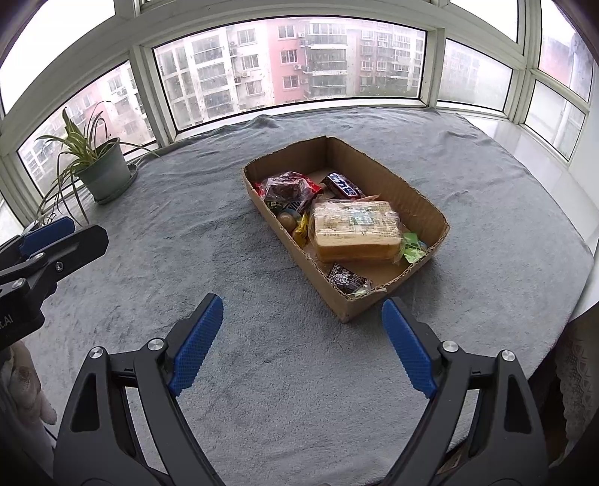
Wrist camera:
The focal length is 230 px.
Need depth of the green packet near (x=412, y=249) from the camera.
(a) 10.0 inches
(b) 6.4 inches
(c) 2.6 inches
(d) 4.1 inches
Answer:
a
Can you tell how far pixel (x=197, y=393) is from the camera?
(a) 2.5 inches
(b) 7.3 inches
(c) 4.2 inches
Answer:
b
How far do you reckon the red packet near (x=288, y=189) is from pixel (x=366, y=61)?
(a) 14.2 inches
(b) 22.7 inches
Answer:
b
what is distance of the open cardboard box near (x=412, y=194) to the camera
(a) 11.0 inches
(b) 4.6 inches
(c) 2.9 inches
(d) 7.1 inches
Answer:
a
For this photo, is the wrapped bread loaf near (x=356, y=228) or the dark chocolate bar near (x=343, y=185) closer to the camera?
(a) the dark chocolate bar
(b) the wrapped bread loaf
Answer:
b
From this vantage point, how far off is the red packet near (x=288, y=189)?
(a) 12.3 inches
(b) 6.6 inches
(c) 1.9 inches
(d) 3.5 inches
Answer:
a
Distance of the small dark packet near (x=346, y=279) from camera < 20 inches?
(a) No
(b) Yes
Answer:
b
